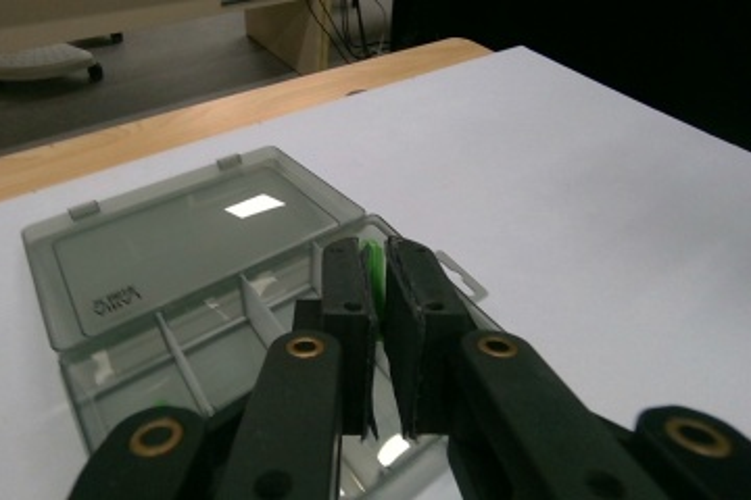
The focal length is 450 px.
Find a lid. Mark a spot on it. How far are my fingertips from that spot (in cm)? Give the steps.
Where the fingertips would meet: at (364, 280), depth ≈ 11.4 cm
Lid: at (138, 246), depth ≈ 31.1 cm
Forward = object depth - fingertip depth = 31.1 - 11.4 = 19.7 cm
Right of the fingertips ≈ -13.8 cm
Down from the fingertips ≈ -1.0 cm
Distance = sqrt(forward^2 + right^2 + down^2) = sqrt(19.7^2 + (-13.8)^2 + (-1.0)^2) = 24.1 cm
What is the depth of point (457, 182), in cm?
39.2
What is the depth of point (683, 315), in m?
0.30
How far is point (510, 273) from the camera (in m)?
0.32
